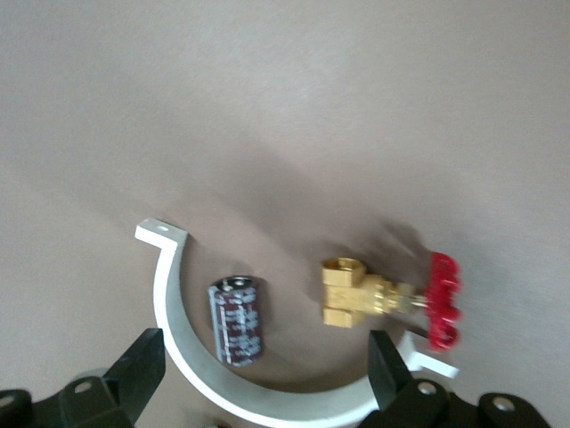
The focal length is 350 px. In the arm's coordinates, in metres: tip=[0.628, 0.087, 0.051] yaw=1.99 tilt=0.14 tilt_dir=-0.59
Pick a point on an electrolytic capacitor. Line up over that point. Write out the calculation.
Electrolytic capacitor: at (235, 320)
Where the gripper would land: (282, 299)
Offset right in the image ≈ -0.024 m
Offset up in the image ≈ -0.002 m
Image right, in the arm's axes = (cos(yaw), sin(yaw)) = (cos(1.99), sin(1.99)) = (-0.407, 0.913)
Image up, in the arm's axes = (-sin(yaw), cos(yaw)) = (-0.913, -0.407)
Move = offset right × image right + offset up × image up = -0.024 × (-0.407, 0.913) + (-0.002) × (-0.913, -0.407) = (0.012, -0.021) m
Target = tip + move = (0.628, 0.087) + (0.012, -0.021) = (0.640, 0.066) m
Distance to move = √(0.012² + (-0.021)²) = 0.024 m
Lined up to begin with (within 0.02 m)? 0.024 ≥ 0.02, so no
